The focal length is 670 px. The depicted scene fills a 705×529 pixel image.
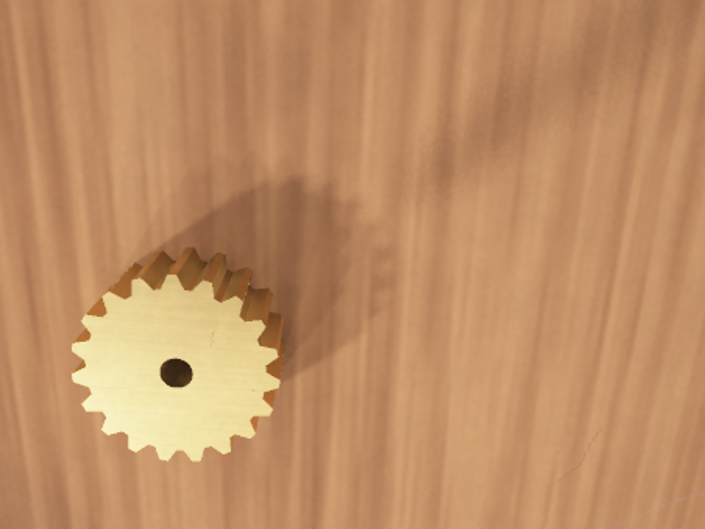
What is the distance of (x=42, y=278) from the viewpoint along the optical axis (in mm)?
158

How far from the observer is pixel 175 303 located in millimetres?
140

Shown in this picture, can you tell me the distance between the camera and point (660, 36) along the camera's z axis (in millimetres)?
148

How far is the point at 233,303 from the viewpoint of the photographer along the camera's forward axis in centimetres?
14.0

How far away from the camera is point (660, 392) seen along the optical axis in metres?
0.174

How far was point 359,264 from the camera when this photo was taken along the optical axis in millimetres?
161

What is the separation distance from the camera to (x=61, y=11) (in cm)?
14.2

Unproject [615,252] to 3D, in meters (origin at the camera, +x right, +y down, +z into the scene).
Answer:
(0.063, -0.003, 0.162)

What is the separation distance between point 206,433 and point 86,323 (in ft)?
0.117

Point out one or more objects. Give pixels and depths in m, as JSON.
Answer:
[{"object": "gear", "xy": [191, 334], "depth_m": 0.142}]

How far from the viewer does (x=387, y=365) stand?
0.169 meters

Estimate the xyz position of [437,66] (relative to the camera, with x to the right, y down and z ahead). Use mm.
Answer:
(18, -43, 148)

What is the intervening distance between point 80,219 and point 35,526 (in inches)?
3.52
